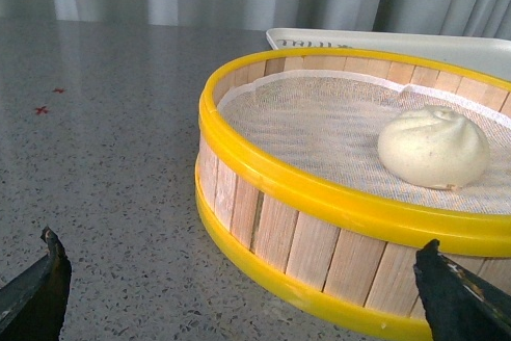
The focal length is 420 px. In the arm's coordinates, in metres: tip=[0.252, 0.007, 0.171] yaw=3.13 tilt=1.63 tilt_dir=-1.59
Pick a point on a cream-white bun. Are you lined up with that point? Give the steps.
Cream-white bun: at (429, 146)
Where the gripper would land, going straight down: below the image
Offset right in the image ≈ 0.118 m
Offset up in the image ≈ 0.129 m
Image right, in the arm's axes = (cos(yaw), sin(yaw)) = (cos(3.13), sin(3.13)) = (-1.000, 0.012)
Image up, in the arm's axes = (-sin(yaw), cos(yaw)) = (-0.012, -1.000)
Move = offset right × image right + offset up × image up = 0.118 × (-1.000, 0.012) + 0.129 × (-0.012, -1.000) = (-0.120, -0.128) m
New position = tip + move = (0.252, 0.007) + (-0.120, -0.128) = (0.132, -0.121) m
Length of the move = √((-0.120)² + (-0.128)²) = 0.175 m
Lined up (within 0.02 m)? 0.175 ≥ 0.02, so no
